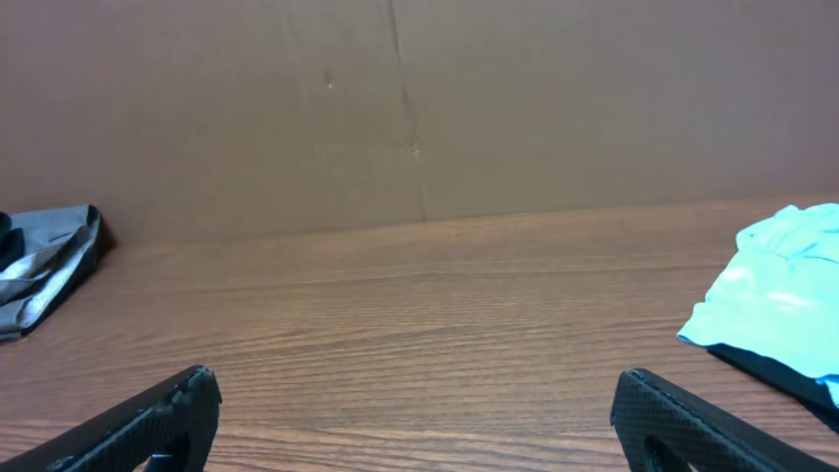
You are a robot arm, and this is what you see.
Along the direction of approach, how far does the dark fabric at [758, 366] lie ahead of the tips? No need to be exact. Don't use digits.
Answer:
sixteen centimetres
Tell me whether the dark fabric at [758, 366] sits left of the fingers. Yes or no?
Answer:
no
